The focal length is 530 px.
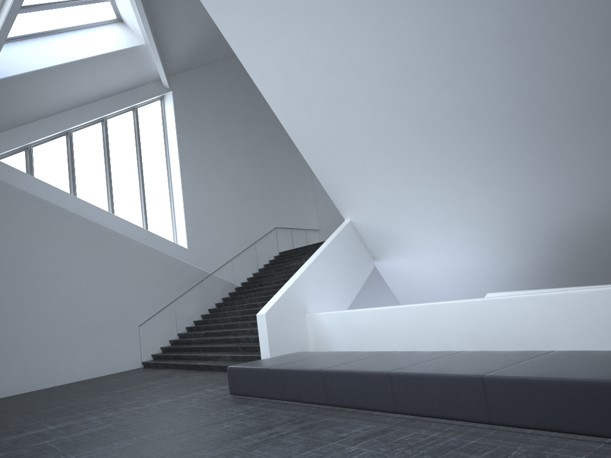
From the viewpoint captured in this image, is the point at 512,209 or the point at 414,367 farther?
the point at 512,209

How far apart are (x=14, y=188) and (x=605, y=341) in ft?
45.7

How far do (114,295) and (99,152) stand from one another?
4.71 m

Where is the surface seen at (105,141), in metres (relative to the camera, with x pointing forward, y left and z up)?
(17.27, 6.53, 2.87)

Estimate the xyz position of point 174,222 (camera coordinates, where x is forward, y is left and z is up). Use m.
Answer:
(19.05, 4.71, 0.25)

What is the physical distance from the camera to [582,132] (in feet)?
29.1

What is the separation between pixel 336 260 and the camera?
593 inches

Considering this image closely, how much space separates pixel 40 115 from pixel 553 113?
43.0ft

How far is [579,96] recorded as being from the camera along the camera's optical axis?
8318 mm

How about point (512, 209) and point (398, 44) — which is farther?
point (512, 209)

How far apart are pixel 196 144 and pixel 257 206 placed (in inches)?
152

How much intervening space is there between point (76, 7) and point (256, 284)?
10327mm

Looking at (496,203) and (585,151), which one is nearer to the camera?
(585,151)

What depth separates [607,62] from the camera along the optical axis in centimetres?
760

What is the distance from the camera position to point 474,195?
12.0m

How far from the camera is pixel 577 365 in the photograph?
15.6 feet

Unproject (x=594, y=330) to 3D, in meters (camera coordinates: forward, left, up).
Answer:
(7.67, -4.19, -1.47)

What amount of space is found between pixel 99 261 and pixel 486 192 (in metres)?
11.0

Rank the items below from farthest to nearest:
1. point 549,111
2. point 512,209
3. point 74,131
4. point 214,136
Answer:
point 214,136
point 74,131
point 512,209
point 549,111

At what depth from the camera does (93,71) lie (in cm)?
1526

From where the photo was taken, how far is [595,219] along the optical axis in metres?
10.5

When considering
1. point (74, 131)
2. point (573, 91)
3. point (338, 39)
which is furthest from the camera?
point (74, 131)

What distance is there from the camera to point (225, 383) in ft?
34.7
